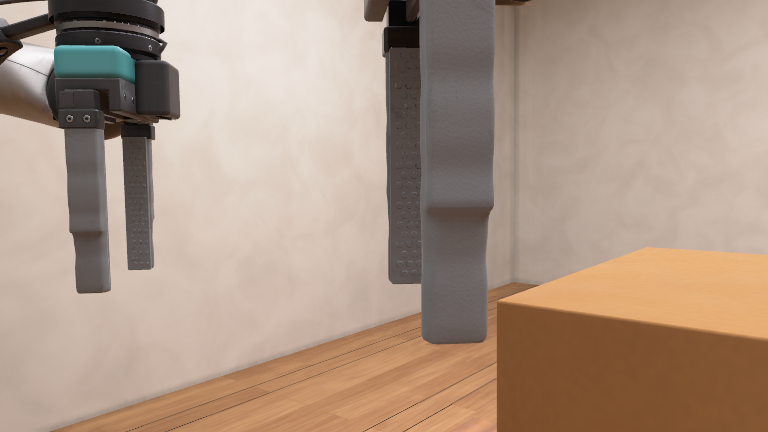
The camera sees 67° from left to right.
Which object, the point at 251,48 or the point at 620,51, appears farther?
the point at 620,51

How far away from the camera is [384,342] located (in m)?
3.956

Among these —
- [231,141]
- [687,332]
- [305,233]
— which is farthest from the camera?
[305,233]

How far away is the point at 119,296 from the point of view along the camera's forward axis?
284.9 centimetres

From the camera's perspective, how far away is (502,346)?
37.8 cm

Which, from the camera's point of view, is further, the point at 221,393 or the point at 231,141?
the point at 231,141

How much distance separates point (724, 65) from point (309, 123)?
3.480 m

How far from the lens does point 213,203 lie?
3244 millimetres

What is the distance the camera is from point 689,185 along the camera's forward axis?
4992mm

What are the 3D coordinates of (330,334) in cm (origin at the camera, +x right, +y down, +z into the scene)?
(-36.8, 81.5, 400.3)

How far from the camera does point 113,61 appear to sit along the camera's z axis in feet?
1.153

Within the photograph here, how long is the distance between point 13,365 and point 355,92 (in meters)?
2.614

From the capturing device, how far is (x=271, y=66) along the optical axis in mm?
3527

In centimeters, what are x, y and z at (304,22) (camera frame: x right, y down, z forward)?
(-50.8, -123.7, 372.1)

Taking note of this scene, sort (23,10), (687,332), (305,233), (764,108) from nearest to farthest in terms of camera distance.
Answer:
1. (687,332)
2. (23,10)
3. (305,233)
4. (764,108)

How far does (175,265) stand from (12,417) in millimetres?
970

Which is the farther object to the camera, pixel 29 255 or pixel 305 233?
pixel 305 233

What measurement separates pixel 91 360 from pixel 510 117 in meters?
4.476

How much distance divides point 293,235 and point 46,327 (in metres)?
1.497

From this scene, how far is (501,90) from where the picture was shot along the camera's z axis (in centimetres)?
576.0

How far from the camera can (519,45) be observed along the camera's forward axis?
19.360 ft

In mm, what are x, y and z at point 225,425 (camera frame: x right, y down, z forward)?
(-725, 959, 2663)

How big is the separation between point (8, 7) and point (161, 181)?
3.248 feet
